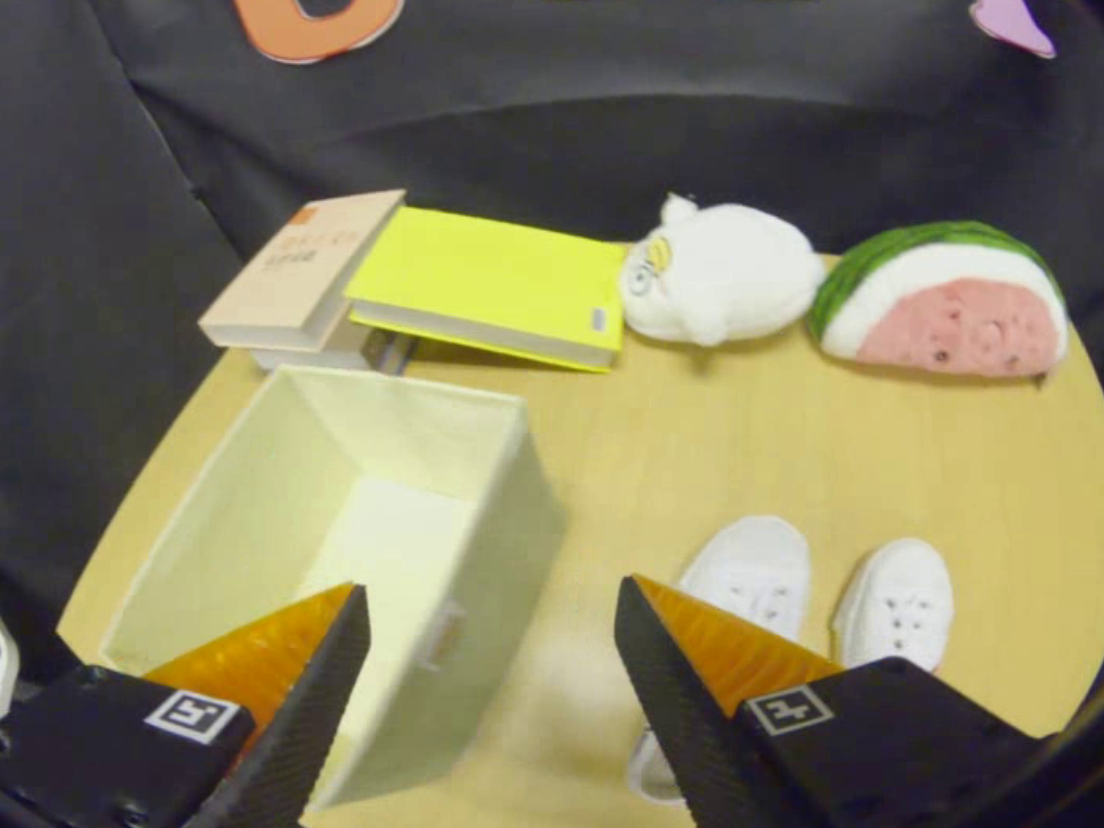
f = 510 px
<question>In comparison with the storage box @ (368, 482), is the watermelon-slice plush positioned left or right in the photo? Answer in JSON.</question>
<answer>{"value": "right"}</answer>
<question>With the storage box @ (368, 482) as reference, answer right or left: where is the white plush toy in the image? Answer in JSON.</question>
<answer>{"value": "right"}</answer>
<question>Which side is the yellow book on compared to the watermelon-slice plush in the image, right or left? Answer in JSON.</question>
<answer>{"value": "left"}</answer>
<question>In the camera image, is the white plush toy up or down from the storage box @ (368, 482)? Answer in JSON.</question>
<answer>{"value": "up"}</answer>
